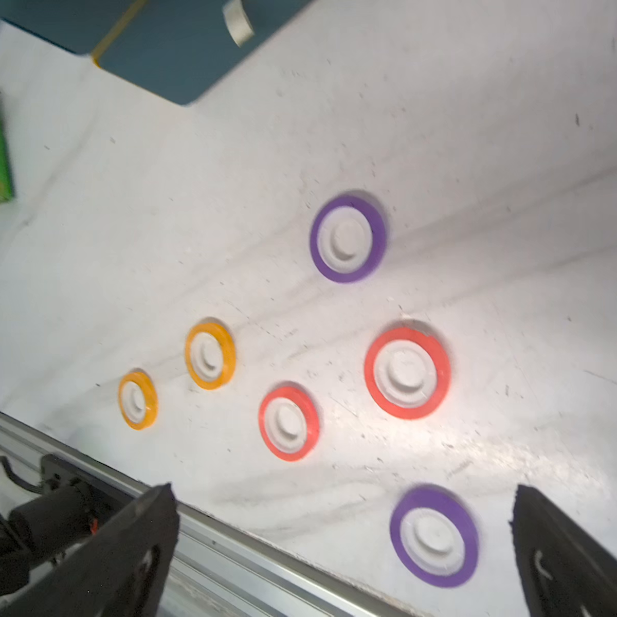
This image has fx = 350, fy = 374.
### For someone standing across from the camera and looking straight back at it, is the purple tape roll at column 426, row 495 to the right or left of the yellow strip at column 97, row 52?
Left.

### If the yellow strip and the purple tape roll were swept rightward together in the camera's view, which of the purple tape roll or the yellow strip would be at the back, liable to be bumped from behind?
The yellow strip.

